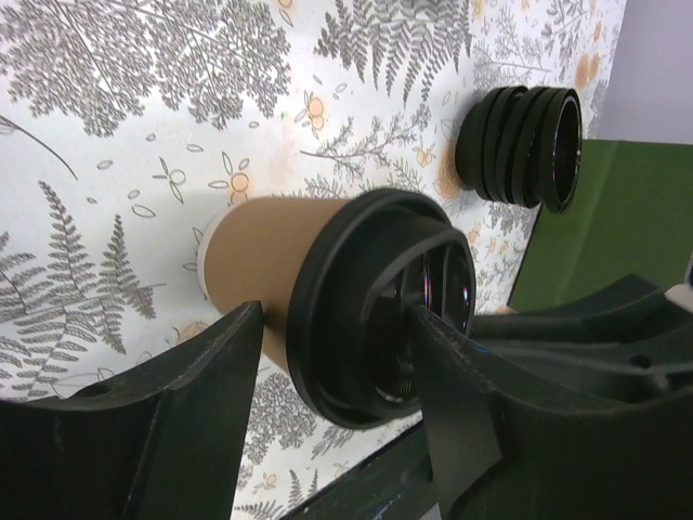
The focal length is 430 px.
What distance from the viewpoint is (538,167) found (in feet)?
0.955

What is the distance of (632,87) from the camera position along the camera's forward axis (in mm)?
564

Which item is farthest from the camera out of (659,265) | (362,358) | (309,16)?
(659,265)

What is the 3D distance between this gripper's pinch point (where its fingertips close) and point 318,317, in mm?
20

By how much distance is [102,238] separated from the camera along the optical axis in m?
0.169

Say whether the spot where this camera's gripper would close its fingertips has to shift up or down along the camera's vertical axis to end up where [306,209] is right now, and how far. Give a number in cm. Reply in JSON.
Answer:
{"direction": "up", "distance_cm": 3.8}

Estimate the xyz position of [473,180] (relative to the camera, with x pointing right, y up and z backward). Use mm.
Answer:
(106, 65, -330)

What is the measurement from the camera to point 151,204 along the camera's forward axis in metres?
0.180

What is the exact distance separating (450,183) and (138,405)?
0.318 metres

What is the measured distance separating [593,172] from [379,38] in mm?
333

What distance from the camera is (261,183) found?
21.6cm

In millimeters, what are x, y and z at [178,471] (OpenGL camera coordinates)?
(-29, -37, -75)

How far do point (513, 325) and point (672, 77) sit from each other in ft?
1.803

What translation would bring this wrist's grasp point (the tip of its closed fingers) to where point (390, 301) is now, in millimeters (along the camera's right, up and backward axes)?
(18, 6, 11)

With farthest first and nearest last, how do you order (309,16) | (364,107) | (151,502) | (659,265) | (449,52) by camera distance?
(659,265) > (449,52) > (364,107) > (309,16) > (151,502)

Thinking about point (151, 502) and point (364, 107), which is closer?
point (151, 502)

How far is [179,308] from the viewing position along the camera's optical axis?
0.200 meters

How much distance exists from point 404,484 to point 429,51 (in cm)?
38.7

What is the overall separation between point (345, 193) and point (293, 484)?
203mm

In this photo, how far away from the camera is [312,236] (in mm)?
137

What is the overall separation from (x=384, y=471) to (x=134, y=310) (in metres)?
0.291

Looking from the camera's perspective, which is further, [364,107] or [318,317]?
[364,107]

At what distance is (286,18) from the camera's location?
203mm

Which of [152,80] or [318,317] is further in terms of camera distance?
[152,80]

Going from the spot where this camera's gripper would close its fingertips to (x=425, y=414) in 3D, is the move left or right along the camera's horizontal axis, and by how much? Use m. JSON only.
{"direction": "right", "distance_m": 0.027}

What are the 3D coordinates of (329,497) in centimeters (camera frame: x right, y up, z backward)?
(-0.7, -18.4, -33.2)

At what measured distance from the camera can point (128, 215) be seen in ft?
0.571
